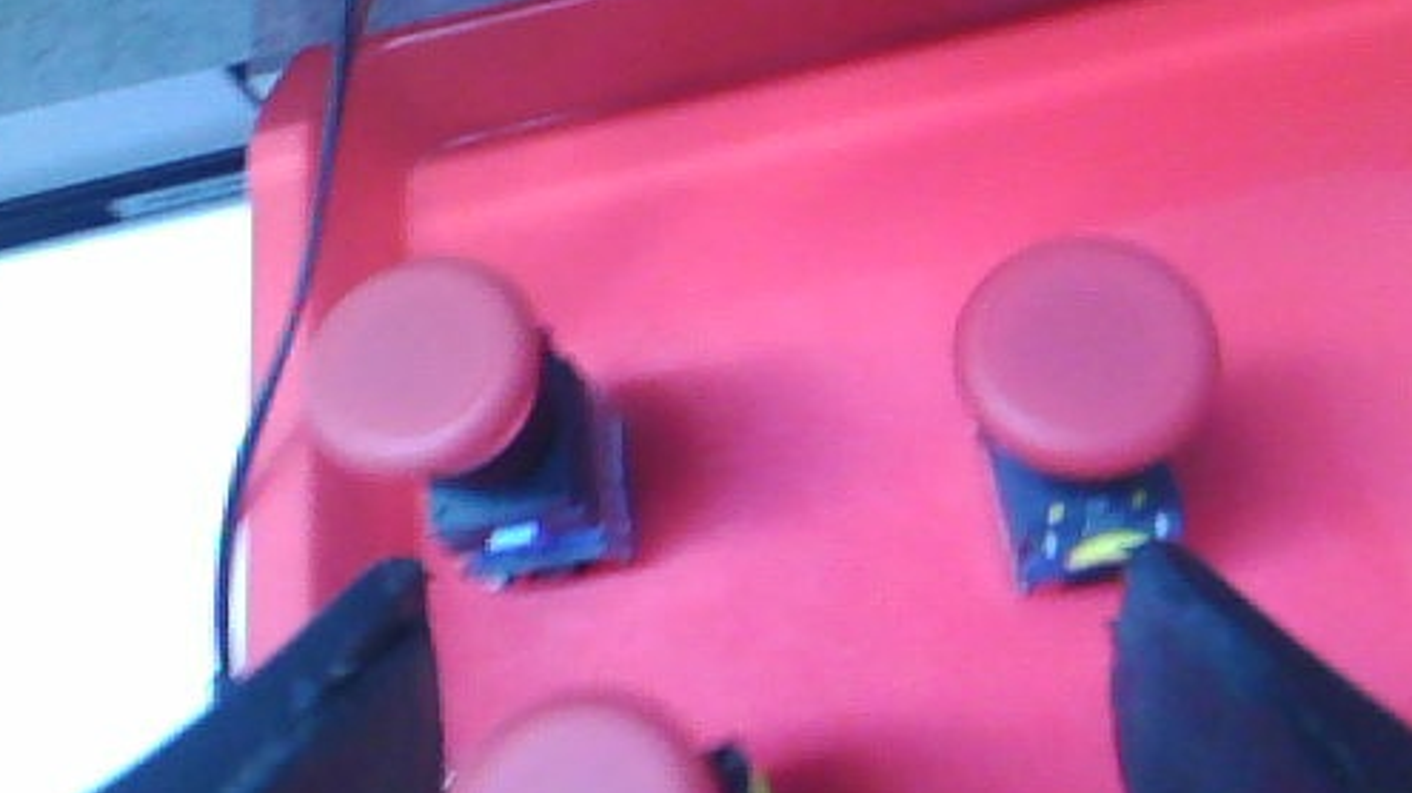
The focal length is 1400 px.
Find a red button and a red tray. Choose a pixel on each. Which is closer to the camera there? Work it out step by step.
Red button: at (1085, 338), depth ~ 20.7 cm
Red tray: at (1359, 64), depth ~ 30.9 cm
Compare the depths: 20.7 < 30.9
Closer to the camera: red button
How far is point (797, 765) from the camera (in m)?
0.259
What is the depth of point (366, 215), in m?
0.314
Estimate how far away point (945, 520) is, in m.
0.276
